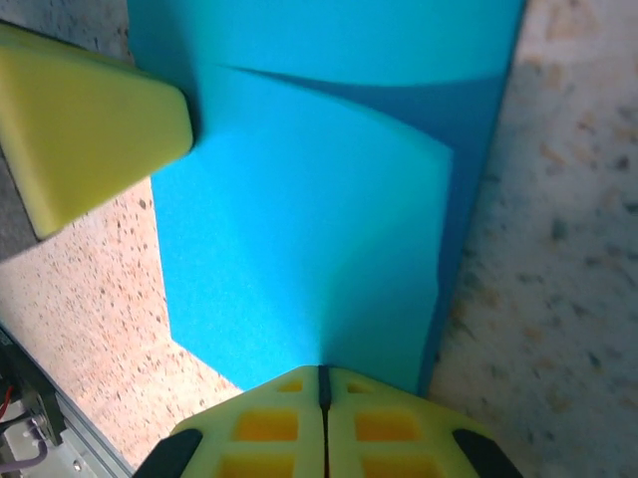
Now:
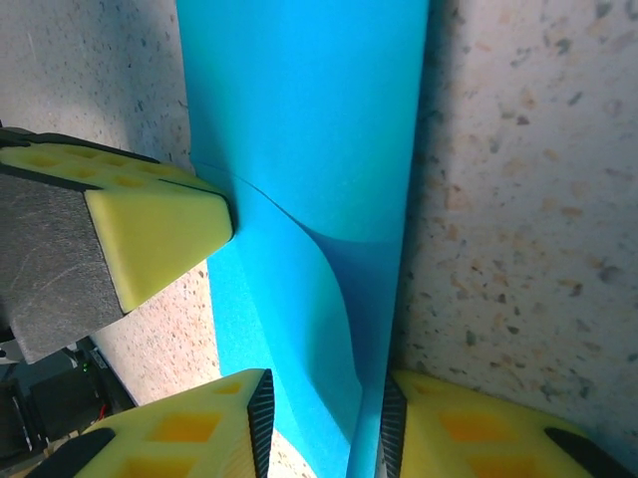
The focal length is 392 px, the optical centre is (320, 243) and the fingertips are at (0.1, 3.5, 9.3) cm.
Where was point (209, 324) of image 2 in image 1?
[154, 269]
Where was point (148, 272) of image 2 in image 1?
[71, 180]
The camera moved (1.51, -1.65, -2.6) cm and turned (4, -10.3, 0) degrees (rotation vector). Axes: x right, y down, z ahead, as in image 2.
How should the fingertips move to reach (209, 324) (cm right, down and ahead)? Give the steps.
In image 1: (154, 269)
Lens distortion: small
Corrected for the turn = (154, 269) rotated by (-4, 10.3, 0) degrees = (231, 294)
Shift in y = 294 - 324 = -30 px
Pixels from centre = 294 - 243 = 51 px
Depth = (focal length · move down - pixels from centre · move ahead) / shift = (392 · (-1.65) - 51 · (-2.6)) / (-30) = (-646.8 - (-132.6)) / (-30) = -514.2 / (-30) = 17.1 cm
Right of the camera = (x - centre x) · depth / focal length = (209 - 320) · 17.1 / 392 = -4.8 cm
Down from the camera = (y - centre y) · depth / focal length = (324 - 243) · 17.1 / 392 = 3.5 cm
Offset = (right, down, depth) - fingertips = (-4.8, 3.5, 17.1) - (0.1, 3.5, 9.3) = (-4.9, 0.0, 7.8) cm
Would closing now pinch that exact spot? no
